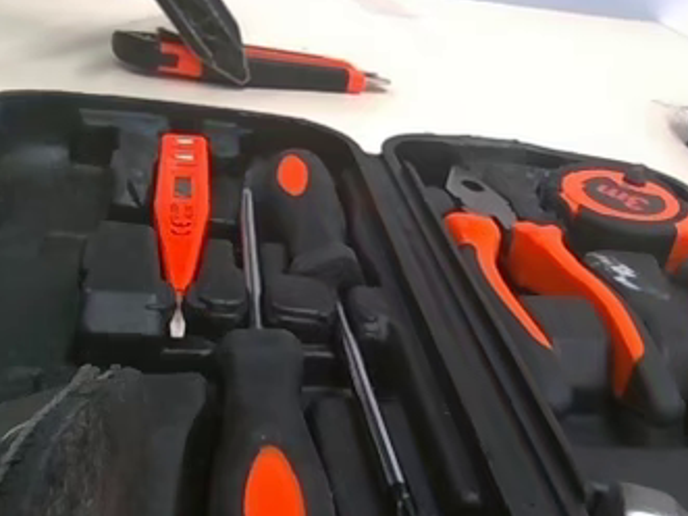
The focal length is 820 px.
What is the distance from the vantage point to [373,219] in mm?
265

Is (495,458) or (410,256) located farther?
(410,256)

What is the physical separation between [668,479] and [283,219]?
13.6 cm

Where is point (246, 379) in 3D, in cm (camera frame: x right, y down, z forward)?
(-2.2, 2.7, 17.9)

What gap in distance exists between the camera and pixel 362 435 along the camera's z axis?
0.186 meters

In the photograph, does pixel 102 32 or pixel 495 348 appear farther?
pixel 102 32

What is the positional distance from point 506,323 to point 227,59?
0.849 ft

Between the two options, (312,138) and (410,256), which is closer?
(410,256)

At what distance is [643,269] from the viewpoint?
0.271m

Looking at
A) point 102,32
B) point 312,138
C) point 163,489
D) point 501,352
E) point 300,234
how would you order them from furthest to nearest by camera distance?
point 102,32 → point 312,138 → point 300,234 → point 501,352 → point 163,489

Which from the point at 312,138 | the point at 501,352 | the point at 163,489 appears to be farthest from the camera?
the point at 312,138

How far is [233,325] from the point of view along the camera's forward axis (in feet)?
0.688

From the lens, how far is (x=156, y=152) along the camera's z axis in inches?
11.27

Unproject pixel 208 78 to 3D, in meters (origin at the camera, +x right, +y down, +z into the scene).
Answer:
(-0.071, -0.093, 0.431)

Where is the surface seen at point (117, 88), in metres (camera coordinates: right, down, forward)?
(-0.109, -0.081, 0.396)

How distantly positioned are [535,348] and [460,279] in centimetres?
3.2

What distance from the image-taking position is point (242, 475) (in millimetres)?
154

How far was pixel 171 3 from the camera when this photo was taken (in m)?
0.406

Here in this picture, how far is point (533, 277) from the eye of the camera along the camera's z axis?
272 millimetres

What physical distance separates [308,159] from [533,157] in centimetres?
10.6

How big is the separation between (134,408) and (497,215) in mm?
216

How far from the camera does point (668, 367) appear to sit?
21.8 cm

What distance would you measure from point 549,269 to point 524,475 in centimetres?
11.5
